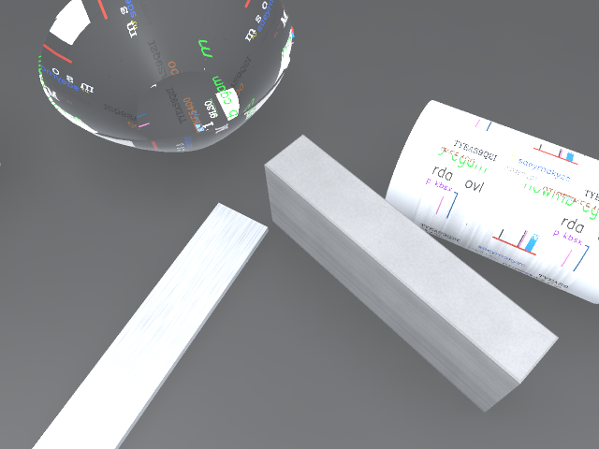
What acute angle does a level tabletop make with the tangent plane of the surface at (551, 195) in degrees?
Around 22 deg
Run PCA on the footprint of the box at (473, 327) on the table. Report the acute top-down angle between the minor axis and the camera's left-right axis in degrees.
Around 41 deg
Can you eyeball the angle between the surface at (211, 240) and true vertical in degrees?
Around 90 deg
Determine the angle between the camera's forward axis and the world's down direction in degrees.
Around 30 deg
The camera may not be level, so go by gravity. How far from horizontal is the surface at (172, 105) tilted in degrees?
Around 0 deg
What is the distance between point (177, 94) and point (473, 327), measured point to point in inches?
Around 8.8 inches
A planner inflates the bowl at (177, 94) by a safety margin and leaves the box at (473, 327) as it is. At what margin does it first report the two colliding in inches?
Around 1.0 inches
